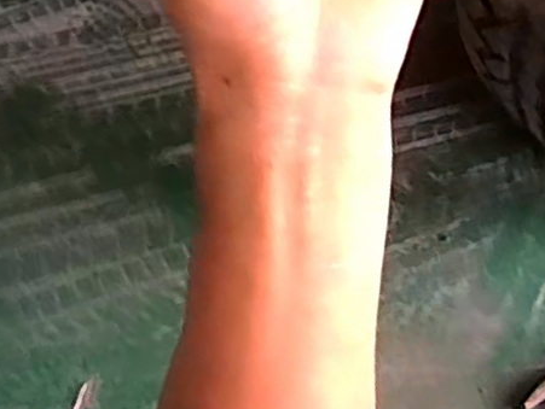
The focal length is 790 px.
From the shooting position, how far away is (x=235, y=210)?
247 millimetres

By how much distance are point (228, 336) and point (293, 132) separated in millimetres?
73

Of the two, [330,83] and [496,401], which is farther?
[496,401]

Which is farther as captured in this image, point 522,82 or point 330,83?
point 522,82

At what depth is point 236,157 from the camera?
9.44 inches

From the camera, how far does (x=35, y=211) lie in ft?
3.13

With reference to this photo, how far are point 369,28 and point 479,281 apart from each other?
27.23 inches

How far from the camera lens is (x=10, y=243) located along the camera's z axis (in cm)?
93.3

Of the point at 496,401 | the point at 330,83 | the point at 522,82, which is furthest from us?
the point at 496,401

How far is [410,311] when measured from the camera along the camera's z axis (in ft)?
2.85

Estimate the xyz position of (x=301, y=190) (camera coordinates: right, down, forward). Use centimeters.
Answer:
(0.9, -0.4, 24.1)

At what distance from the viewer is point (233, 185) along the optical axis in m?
0.24

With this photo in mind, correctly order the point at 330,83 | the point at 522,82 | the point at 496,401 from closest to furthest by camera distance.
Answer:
the point at 330,83, the point at 522,82, the point at 496,401

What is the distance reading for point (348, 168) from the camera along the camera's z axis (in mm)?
244

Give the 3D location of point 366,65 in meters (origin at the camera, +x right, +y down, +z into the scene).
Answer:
(0.028, -0.040, 0.234)

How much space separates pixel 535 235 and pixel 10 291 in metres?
0.60

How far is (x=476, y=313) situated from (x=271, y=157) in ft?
2.23

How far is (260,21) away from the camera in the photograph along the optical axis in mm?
220

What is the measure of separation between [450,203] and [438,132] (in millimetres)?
102

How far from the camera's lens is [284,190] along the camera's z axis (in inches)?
9.45

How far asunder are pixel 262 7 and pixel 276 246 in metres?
0.07

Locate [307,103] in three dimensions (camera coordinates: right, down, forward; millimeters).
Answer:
(10, -29, 230)
